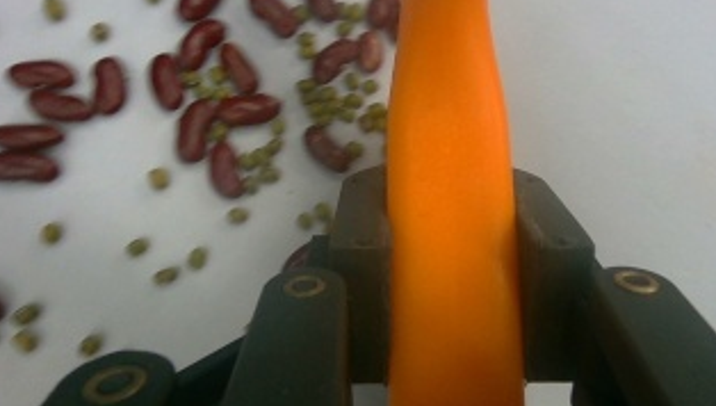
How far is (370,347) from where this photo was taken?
7.8 centimetres

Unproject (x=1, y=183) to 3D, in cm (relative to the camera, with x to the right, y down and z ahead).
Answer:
(-8.8, -0.5, 13.1)

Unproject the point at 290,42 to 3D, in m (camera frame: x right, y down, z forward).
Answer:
(-0.020, -0.048, 0.151)

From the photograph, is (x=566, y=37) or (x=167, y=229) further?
(x=566, y=37)

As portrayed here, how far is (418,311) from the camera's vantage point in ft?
0.256

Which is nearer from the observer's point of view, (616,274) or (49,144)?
(616,274)

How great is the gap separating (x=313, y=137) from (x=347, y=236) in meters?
0.069

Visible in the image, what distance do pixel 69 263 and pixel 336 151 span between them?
7.4 cm

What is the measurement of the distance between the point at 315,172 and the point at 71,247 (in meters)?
0.064

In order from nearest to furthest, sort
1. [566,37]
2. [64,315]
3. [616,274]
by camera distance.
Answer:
[616,274] → [64,315] → [566,37]

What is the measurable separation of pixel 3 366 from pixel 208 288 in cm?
4.8

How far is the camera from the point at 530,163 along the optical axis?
0.157 metres

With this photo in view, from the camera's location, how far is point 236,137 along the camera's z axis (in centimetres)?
14.2

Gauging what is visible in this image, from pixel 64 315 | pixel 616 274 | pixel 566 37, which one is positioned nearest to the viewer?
pixel 616 274

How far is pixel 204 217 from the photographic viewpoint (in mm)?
137

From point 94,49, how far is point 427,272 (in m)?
0.116

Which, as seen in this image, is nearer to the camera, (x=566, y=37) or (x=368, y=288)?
(x=368, y=288)

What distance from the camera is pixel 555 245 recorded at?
73 mm

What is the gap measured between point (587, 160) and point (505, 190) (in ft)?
0.315

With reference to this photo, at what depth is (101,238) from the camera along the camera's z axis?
13.2cm

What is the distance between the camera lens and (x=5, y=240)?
0.422 ft

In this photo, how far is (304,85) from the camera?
0.484 feet

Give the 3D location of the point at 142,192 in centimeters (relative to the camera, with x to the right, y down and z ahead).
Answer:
(-5.6, -0.3, 13.6)
